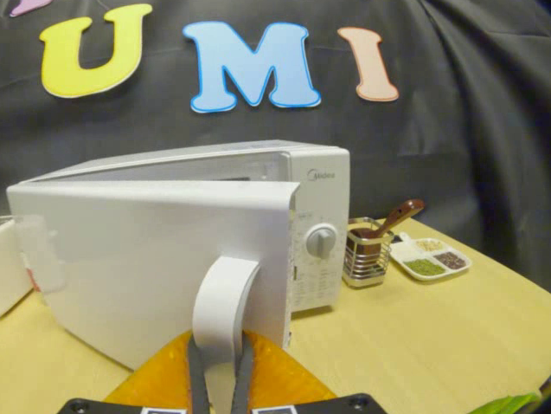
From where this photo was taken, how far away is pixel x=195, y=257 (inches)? 5.3 inches.
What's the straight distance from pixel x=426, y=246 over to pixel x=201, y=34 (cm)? 83.0 centimeters.
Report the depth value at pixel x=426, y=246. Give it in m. 0.584 meters.
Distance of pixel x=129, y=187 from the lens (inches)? 5.7 inches.
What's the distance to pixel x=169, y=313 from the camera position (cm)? 15.8 centimeters.
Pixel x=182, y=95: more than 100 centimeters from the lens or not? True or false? False.
